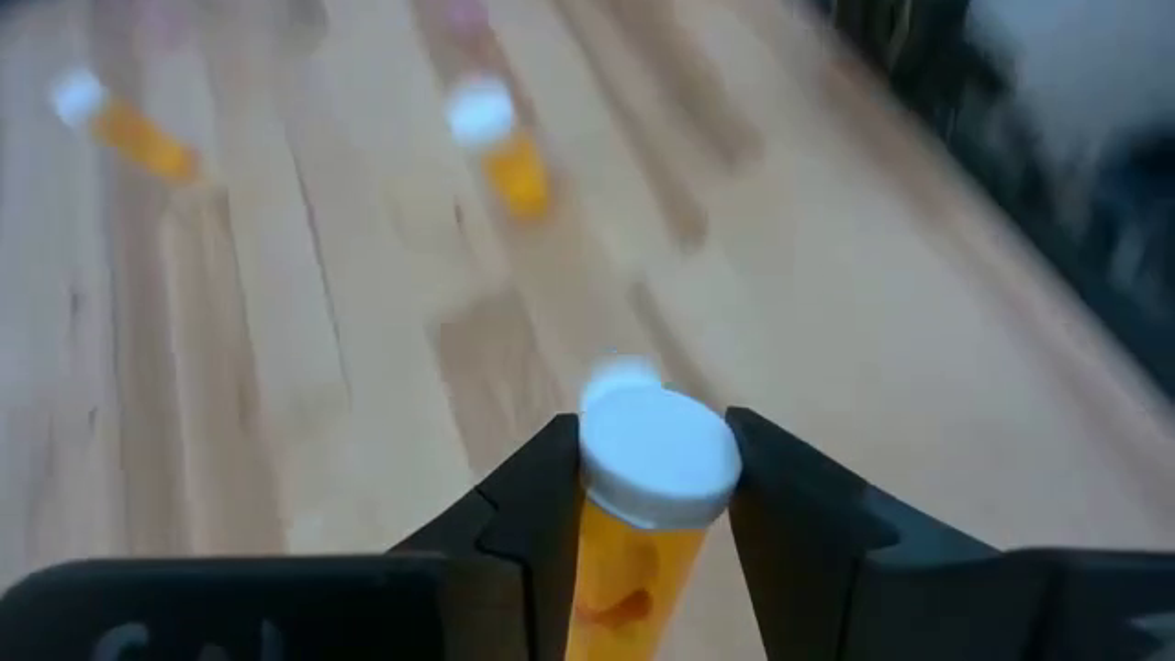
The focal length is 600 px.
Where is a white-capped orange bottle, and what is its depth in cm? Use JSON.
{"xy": [96, 112], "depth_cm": 29.8}
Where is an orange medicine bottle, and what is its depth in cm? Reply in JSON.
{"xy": [658, 448], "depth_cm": 9.1}
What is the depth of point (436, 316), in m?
0.28
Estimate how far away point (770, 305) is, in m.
0.24
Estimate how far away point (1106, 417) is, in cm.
19.9
